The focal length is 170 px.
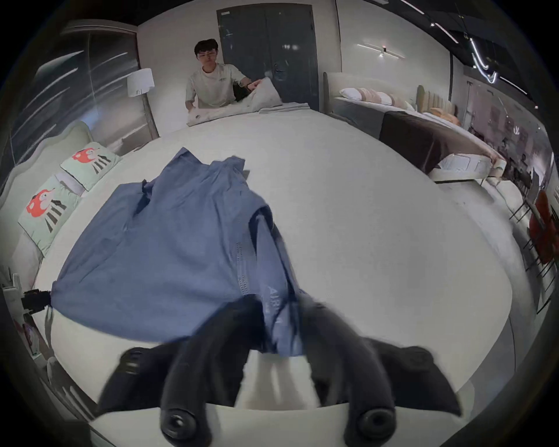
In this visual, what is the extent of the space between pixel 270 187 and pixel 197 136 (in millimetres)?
593

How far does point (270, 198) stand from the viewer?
233 mm

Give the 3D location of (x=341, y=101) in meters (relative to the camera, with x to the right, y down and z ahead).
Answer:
(0.876, -1.740, 1.822)

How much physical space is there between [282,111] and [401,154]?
1.089m

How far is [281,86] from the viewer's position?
2010mm

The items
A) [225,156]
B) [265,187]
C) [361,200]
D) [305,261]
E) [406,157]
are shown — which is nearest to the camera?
[305,261]

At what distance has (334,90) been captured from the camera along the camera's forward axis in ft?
6.322

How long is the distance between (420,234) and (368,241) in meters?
0.085

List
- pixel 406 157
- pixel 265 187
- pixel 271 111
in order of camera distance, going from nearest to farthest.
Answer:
pixel 265 187, pixel 271 111, pixel 406 157

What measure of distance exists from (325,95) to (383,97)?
0.955 metres

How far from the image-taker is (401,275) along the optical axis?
13.6 cm

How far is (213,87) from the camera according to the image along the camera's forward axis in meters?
1.007

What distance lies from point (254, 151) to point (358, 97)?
2426 millimetres

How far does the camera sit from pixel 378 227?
0.183 m

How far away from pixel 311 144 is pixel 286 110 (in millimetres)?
612

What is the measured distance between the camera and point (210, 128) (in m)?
0.694

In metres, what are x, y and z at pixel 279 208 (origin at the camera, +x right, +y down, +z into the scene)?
(0.000, -0.021, 0.218)

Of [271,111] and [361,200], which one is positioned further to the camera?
[271,111]

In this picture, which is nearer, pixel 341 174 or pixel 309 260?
pixel 309 260

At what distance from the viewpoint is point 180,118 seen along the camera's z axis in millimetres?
1953

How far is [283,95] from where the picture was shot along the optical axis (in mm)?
2135

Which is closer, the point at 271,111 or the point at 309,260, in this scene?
the point at 309,260

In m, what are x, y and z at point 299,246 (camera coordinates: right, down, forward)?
(0.021, 0.024, 0.173)
